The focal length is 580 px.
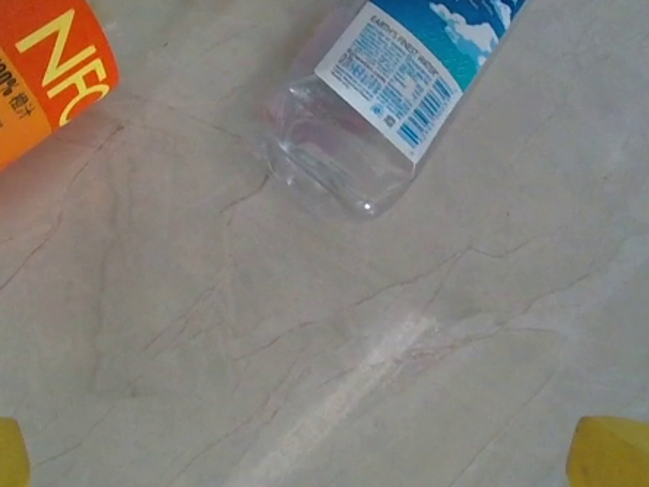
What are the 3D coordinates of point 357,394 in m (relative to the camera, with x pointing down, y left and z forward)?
(0.057, -0.012, 0.219)

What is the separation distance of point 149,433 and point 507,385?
0.475 feet

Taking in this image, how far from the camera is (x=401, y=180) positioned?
0.572ft

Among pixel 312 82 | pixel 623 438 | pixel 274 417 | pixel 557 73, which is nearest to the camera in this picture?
pixel 623 438

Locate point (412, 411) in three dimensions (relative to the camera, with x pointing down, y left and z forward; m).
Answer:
(0.066, -0.034, 0.228)

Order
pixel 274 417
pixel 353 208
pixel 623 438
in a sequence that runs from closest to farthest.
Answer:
pixel 623 438 < pixel 353 208 < pixel 274 417

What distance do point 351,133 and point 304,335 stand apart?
8.0 centimetres

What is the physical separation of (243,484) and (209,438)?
2.1 cm

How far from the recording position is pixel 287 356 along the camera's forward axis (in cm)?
20.9

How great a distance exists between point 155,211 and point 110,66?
0.057 m

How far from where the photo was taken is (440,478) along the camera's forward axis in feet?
0.761

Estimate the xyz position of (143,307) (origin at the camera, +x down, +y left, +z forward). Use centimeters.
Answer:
(2.2, 6.1, 19.1)

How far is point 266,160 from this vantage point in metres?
0.207

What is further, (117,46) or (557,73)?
(557,73)

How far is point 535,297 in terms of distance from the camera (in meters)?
0.249

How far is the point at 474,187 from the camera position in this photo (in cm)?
23.8

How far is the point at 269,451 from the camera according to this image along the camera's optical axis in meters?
0.207

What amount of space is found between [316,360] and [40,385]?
9.4 cm

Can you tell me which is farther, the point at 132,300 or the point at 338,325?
the point at 338,325

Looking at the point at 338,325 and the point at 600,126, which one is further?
the point at 600,126

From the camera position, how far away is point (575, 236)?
25.7cm

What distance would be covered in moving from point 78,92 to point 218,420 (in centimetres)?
11.8

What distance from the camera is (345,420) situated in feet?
0.713
